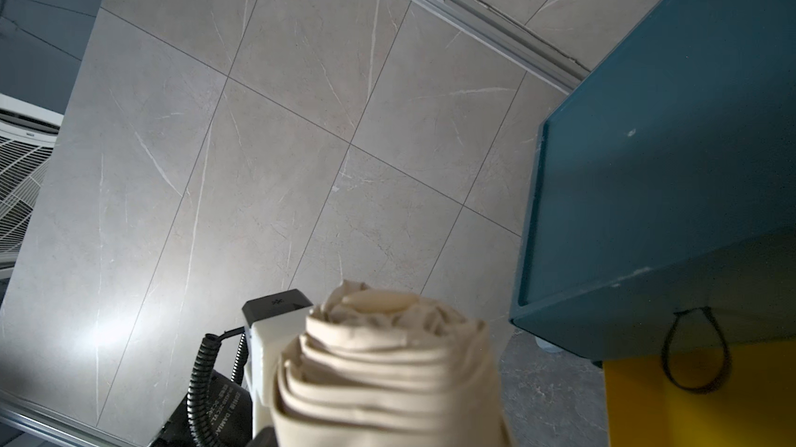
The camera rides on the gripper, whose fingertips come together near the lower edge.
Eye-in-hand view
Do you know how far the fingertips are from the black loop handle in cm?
Measured from the fingertips, the black loop handle is 14.9 cm away.
